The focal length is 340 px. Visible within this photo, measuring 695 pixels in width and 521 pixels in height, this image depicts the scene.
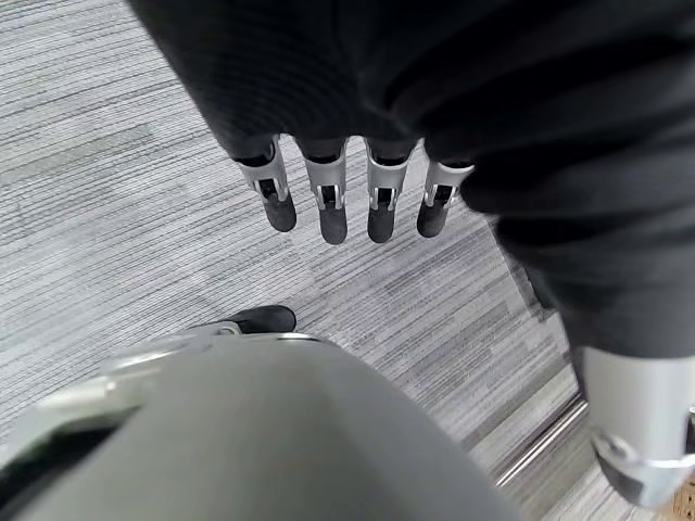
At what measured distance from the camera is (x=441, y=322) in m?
0.614

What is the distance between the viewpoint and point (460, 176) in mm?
138

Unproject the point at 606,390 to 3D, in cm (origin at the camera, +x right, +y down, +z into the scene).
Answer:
(5.4, 2.4, 7.3)

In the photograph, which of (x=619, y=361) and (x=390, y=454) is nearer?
(x=619, y=361)

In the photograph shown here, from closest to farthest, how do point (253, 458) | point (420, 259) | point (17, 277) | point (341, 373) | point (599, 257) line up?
point (599, 257)
point (253, 458)
point (341, 373)
point (17, 277)
point (420, 259)

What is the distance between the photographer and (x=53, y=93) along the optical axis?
1.524 ft

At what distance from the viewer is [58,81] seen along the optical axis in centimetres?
46.7

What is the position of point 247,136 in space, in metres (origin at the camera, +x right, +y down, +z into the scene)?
(-0.029, -0.038, 0.090)

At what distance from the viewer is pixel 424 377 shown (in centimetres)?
59.2

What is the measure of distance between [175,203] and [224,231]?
0.254 ft

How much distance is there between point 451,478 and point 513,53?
122mm

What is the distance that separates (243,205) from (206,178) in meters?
0.066

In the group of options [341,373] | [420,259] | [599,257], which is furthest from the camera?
[420,259]

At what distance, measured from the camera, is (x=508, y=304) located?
0.664 meters

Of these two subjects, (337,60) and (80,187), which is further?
(80,187)

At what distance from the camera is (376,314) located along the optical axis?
1.901 feet

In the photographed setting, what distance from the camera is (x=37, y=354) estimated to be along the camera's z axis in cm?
43.3

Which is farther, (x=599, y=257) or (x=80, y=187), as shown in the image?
(x=80, y=187)

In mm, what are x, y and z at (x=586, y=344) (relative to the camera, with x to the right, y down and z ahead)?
(49, 14, 72)

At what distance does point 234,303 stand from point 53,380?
0.780 ft

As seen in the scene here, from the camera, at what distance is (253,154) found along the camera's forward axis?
10.7cm

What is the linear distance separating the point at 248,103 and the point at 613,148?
0.070 metres
